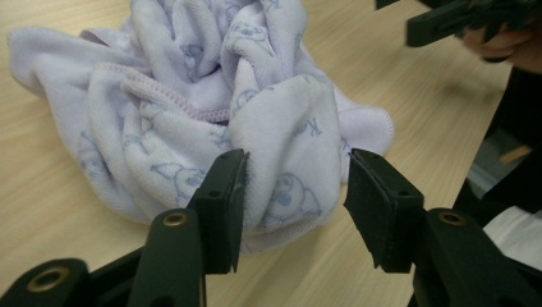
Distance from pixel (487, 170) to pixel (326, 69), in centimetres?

I get 136.5 cm.

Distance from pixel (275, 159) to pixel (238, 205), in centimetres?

I get 2.8 cm.

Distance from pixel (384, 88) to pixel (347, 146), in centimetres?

I get 12.1 cm.

